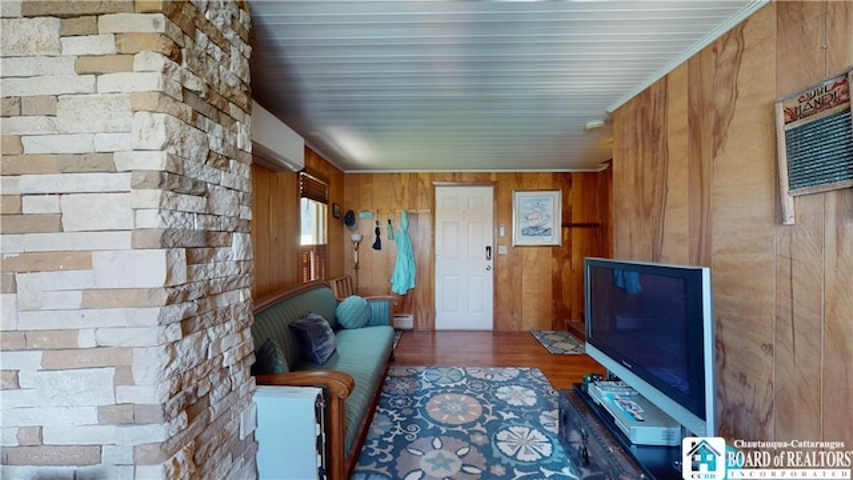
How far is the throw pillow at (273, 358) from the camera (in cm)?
157.5
